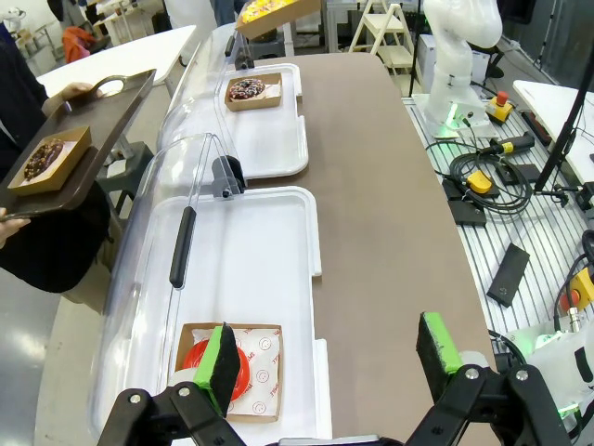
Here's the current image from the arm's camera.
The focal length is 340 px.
Measured from the camera, the spot at (221, 275) is 52.4cm away.
Taking the spot at (315, 256) as the reference, the spot at (460, 171) is farther away by 30.5cm.
The additional distance from the camera to the spot at (133, 27), beyond the spot at (231, 72), is 175.2cm.
